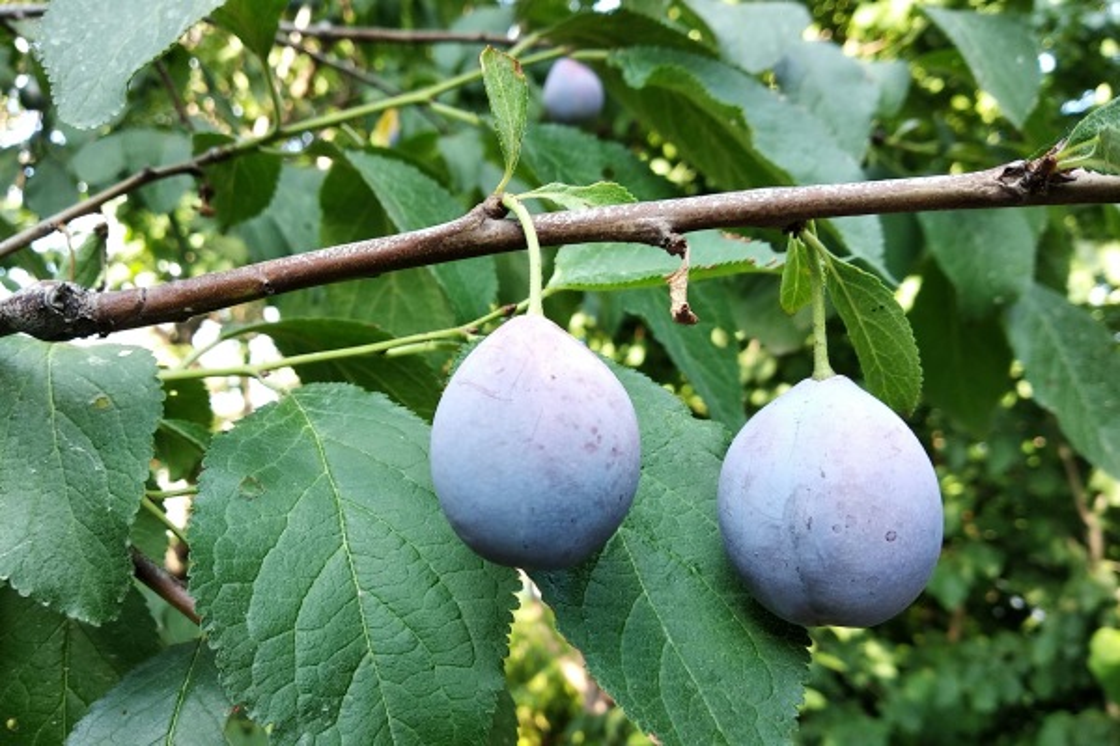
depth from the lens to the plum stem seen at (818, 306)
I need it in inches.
9.6 in
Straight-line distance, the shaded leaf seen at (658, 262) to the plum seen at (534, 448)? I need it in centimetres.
6.7 cm
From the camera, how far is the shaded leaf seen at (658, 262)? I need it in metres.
0.267 m
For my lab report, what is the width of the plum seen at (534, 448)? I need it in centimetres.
3.6 cm
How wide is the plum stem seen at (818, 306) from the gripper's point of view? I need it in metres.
0.002 m
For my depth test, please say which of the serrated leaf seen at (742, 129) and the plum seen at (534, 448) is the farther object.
the serrated leaf
